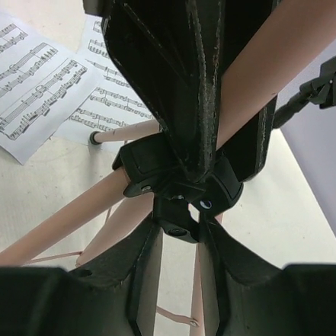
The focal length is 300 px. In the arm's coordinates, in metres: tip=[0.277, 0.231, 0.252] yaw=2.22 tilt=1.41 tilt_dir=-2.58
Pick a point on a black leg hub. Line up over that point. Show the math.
Black leg hub: at (173, 184)
Where the gripper would land: (180, 219)
Offset right in the image ≈ -0.013 m
Offset up in the image ≈ 0.007 m
Image right, in the arm's axes = (cos(yaw), sin(yaw)) = (cos(2.22), sin(2.22)) = (-0.605, 0.797)
Image up, in the arm's axes = (-sin(yaw), cos(yaw)) = (-0.797, -0.605)
Move = offset right × image right + offset up × image up = -0.013 × (-0.605, 0.797) + 0.007 × (-0.797, -0.605) = (0.002, -0.015) m
New position = tip + move = (0.277, 0.231) + (0.002, -0.015) = (0.279, 0.216) m
Distance to move = √(0.002² + (-0.015)²) = 0.015 m
Already lined up (within 0.02 m)? 0.015 < 0.02, so yes
